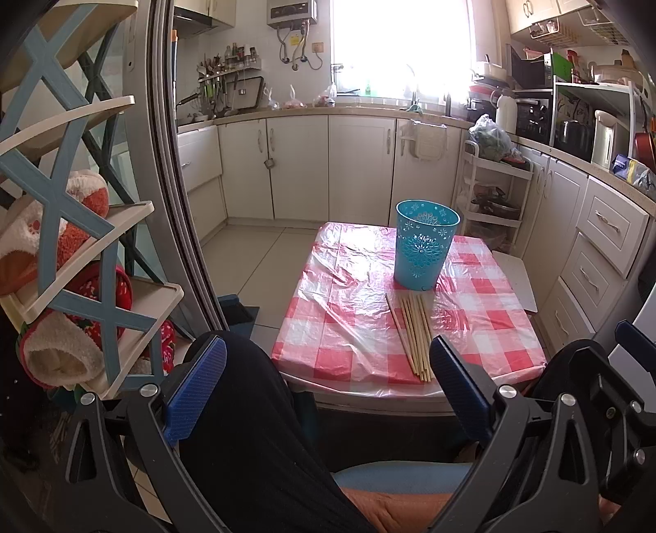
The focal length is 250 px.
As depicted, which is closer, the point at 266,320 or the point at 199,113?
the point at 266,320

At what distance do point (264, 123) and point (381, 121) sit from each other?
0.670 metres

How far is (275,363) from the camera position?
1.193 feet

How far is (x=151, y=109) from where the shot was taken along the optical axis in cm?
30.0

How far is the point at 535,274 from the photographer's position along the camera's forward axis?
3.034ft

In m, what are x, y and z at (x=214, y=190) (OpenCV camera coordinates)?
(-0.731, -0.492, 1.483)

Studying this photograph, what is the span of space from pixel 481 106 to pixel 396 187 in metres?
0.953

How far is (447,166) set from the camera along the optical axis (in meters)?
1.218

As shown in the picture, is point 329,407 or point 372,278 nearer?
point 372,278

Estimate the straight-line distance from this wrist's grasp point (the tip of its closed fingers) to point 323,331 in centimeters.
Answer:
29.7

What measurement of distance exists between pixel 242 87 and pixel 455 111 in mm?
1624

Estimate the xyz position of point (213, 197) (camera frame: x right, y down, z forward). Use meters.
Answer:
(-0.735, -0.447, 1.494)

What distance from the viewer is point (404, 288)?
518 millimetres

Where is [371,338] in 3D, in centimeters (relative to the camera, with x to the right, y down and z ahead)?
(7.6, 12.0, 40.5)

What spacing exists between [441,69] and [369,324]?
1950 millimetres

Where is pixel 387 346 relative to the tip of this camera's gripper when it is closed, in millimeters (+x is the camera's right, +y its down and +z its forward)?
(100, 95, 259)

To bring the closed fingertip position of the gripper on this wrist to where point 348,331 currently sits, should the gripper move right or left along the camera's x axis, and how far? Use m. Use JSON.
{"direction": "right", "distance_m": 0.038}

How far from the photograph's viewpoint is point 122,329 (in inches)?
11.30

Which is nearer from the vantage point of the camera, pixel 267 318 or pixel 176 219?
pixel 176 219

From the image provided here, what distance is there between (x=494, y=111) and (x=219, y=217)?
78.23 inches

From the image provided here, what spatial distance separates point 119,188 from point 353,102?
177.0cm

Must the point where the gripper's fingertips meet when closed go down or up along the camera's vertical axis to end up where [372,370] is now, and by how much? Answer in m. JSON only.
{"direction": "down", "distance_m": 0.119}

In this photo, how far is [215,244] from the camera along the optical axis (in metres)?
1.524

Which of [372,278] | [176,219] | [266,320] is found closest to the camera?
[176,219]

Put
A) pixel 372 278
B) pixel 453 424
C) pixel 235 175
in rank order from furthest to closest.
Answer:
pixel 235 175 > pixel 453 424 > pixel 372 278

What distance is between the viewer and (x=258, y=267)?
1324 millimetres

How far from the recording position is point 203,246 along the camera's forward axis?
150.7 cm
